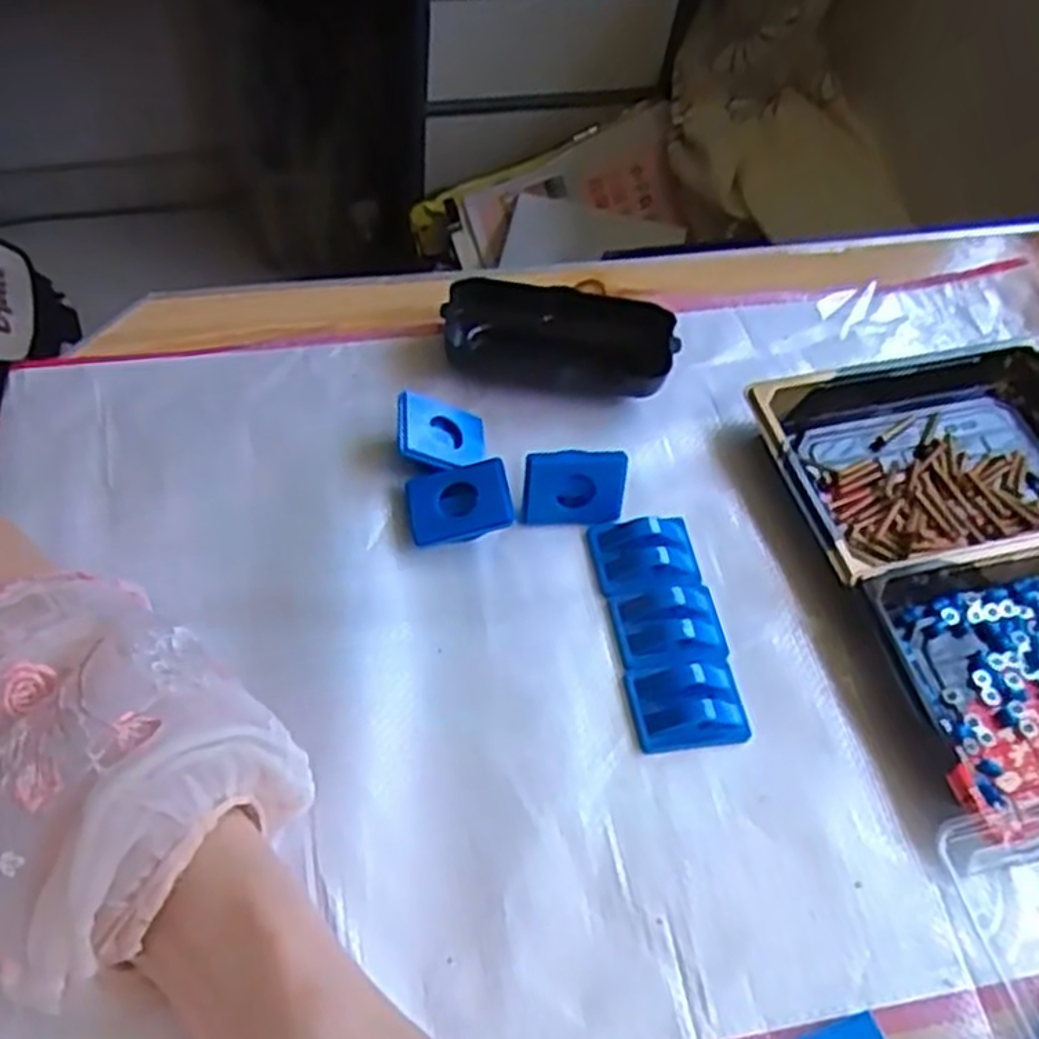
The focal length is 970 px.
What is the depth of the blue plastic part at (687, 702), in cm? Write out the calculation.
Edge pixels: (632, 719), (741, 699)
Physical size ≈ 4.3 cm
Size in the image = sqrt((741 - 632)^2 + (719 - 699)^2) = 111 px
Distance = focal length * physical size / size in the image = 970 * 4.3 / 111 = 37.6 cm
